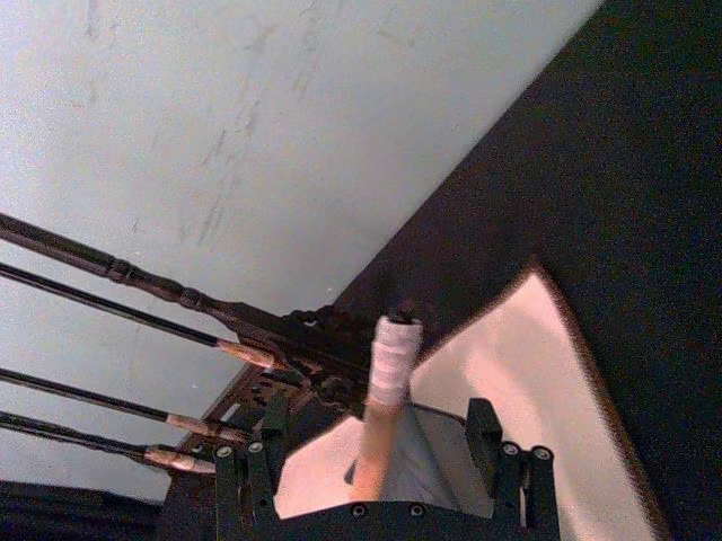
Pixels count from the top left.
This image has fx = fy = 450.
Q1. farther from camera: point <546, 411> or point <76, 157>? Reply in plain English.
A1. Point <76, 157> is the farther one.

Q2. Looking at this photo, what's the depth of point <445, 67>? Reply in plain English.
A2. It's about 32.9 cm away.

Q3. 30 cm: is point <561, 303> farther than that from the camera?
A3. No.

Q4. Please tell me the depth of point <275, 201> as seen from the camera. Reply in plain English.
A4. Its depth is about 41.3 cm.

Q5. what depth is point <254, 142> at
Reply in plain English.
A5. Looks like 37.0 cm.

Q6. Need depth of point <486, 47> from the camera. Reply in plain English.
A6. It's 31.9 cm away.

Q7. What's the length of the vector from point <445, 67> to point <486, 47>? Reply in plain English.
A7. Around 3.2 cm, point to point.

